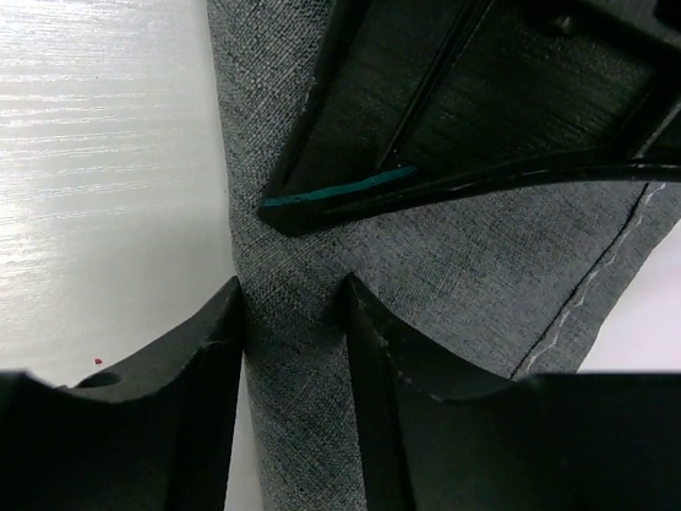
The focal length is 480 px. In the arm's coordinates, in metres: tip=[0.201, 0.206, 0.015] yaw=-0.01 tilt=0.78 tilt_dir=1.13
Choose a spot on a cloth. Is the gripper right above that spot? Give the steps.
Cloth: at (511, 277)
Spot straight below the gripper: (291, 284)
Gap right in the picture ≈ 0.094 m
Gap up in the picture ≈ -0.010 m
Picture right, in the arm's axes = (cos(yaw), sin(yaw)) = (cos(-0.01), sin(-0.01)) = (1.000, -0.010)
Picture up, in the arm's axes = (-sin(yaw), cos(yaw)) = (0.010, 1.000)
Move = gap right × picture right + gap up × picture up = 0.094 × (1.000, -0.010) + (-0.010) × (0.010, 1.000) = (0.094, -0.011) m
Goal = tip + move = (0.201, 0.206) + (0.094, -0.011) = (0.295, 0.195) m
Length of the move = √(0.094² + (-0.011)²) = 0.095 m
Lined up (within 0.02 m)? 0.095 ≥ 0.02, so no
